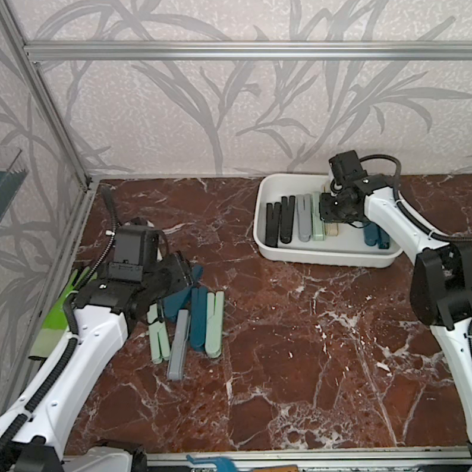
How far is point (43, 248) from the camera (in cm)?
108.2
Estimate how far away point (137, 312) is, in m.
0.585
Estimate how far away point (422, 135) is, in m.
1.175
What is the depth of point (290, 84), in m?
1.057
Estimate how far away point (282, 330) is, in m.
0.946
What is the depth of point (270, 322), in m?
0.954
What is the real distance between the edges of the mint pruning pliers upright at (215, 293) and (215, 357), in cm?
13.8
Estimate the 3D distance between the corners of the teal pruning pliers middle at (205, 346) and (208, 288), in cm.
12.8
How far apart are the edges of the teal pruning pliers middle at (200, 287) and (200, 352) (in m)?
0.142
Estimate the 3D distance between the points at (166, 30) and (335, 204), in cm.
52.7
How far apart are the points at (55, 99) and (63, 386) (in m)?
0.815
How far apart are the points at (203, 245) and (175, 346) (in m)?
0.277
